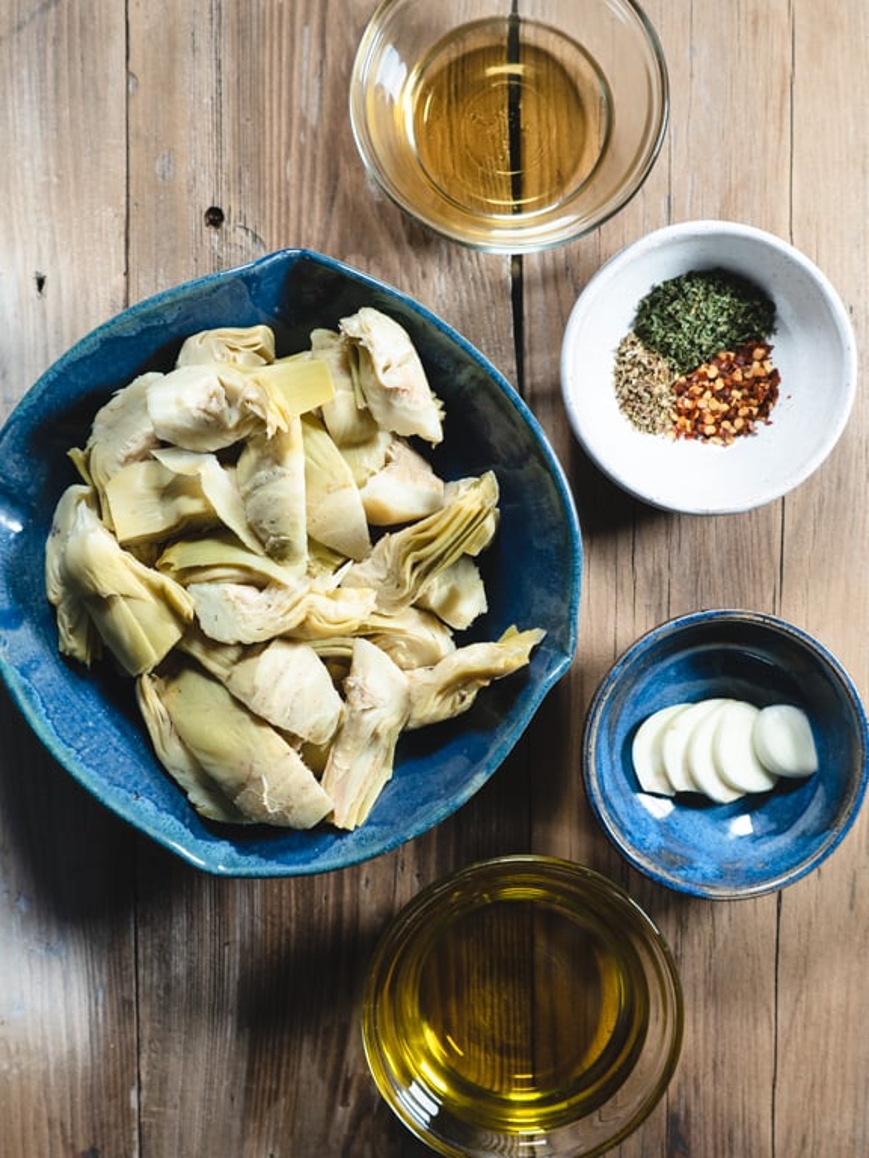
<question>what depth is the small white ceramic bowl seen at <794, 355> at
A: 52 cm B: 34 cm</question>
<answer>A</answer>
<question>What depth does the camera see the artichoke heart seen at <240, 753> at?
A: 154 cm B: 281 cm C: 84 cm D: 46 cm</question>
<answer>D</answer>
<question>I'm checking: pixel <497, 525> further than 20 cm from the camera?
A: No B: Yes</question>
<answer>B</answer>
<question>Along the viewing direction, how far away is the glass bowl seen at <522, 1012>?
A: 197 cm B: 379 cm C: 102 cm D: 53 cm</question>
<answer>D</answer>
